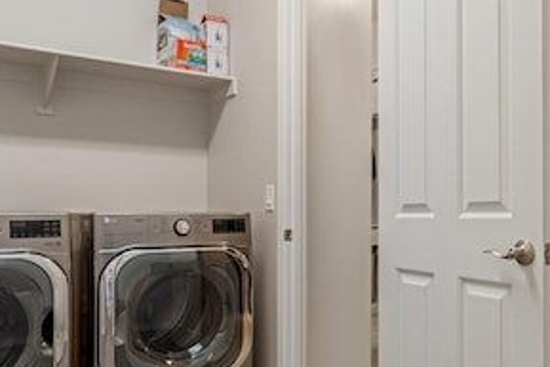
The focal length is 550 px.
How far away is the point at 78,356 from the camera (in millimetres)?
2493

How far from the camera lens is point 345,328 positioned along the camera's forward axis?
8.98ft

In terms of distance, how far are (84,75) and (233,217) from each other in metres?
1.09

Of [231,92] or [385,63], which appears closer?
[385,63]

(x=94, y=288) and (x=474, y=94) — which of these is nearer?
(x=474, y=94)

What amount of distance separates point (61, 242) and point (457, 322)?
1.40m

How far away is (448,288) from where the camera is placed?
1.46m

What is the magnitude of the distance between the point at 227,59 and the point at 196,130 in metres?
0.44

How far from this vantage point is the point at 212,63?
285 centimetres

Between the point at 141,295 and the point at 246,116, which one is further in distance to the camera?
the point at 246,116

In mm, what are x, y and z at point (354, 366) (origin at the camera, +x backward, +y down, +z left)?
(-2772, 960, -427)

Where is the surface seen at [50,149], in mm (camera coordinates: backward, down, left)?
(-2745, -152, 1044)

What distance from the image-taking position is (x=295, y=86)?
7.96 ft

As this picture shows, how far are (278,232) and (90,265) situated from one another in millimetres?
769

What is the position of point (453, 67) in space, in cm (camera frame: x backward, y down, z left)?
(-147, -32, -49)

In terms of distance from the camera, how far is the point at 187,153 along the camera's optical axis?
3.07m

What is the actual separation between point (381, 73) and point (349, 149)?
3.38 ft

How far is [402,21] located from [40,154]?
6.05 feet

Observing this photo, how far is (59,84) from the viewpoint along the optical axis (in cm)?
278

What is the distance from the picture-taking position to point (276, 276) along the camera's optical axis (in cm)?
241

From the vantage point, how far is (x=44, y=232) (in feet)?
6.62

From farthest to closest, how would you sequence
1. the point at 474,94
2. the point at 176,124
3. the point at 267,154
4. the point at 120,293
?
the point at 176,124, the point at 267,154, the point at 120,293, the point at 474,94

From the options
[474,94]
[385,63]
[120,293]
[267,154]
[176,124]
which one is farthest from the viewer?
[176,124]
